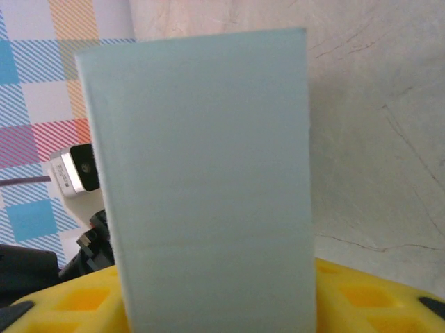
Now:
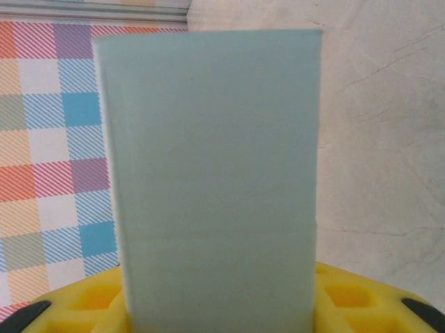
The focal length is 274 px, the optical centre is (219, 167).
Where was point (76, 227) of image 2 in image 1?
[3, 209]
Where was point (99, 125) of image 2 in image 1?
[17, 85]
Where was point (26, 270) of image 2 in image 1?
out of view
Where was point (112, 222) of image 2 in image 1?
[48, 201]
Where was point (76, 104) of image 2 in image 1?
out of view
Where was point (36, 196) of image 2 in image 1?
out of view
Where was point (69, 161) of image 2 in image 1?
out of view
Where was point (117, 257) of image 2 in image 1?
[59, 239]
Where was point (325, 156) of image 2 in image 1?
hidden
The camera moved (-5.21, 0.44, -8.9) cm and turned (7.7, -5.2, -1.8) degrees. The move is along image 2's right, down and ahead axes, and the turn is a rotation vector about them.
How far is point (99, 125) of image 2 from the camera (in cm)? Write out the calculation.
Same point in image 1: (17, 85)
Lens distortion: small
With the camera's turn undone = (17, 85) rotated by (-7.7, 5.2, 1.8) degrees = (60, 122)
Disparity in x = 60 - 99 = -39 px
Pixels from centre = 60 - 219 = -159 px
Depth = (focal length · move right - pixels from centre · move ahead) / disparity = (274 · (-5.21) - (-159) · (-8.9)) / (-39) = (-1427.54 - 1415.1) / (-39) = -2842.64 / (-39) = 72.9 cm
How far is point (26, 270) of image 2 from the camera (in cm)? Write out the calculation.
Same point in image 1: out of view, so can't triangulate
Depth by eye ≈ 68.2 cm
